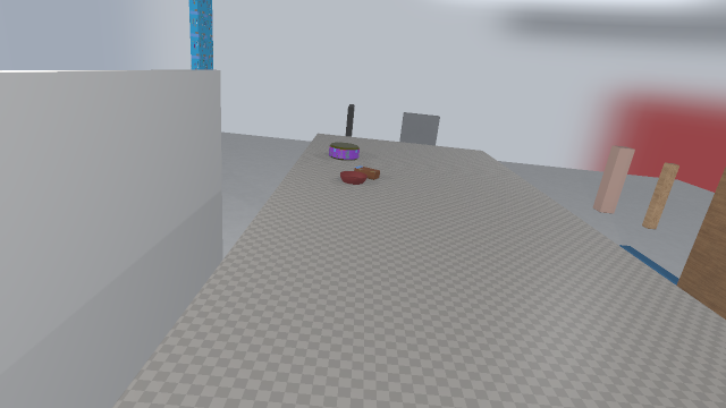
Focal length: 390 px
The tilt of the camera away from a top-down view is 71°.
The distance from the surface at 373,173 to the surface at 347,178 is 3.3 inches.
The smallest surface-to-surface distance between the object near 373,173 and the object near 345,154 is 4.9 inches.
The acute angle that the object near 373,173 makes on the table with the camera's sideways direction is 30°.
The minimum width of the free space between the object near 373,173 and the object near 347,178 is 0.7 inches.
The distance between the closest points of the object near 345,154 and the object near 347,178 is 6.7 inches.
